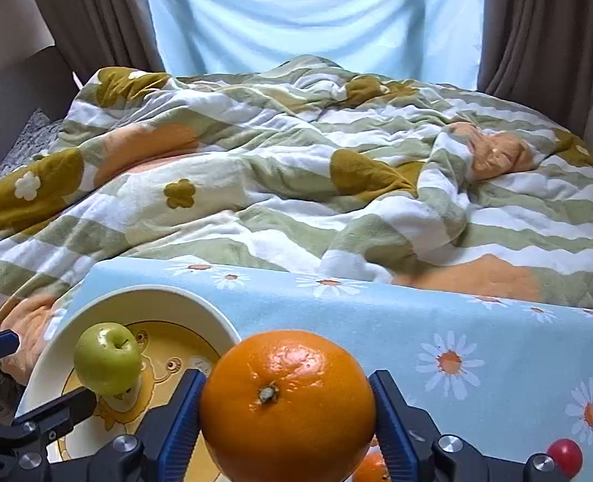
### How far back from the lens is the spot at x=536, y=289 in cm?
40.8

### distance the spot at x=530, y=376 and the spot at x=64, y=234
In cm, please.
80.4

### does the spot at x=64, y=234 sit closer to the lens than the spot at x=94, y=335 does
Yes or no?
No

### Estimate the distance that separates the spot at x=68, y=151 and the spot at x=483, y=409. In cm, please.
90.9

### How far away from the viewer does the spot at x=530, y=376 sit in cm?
20.4

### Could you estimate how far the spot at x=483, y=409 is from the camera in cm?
19.3

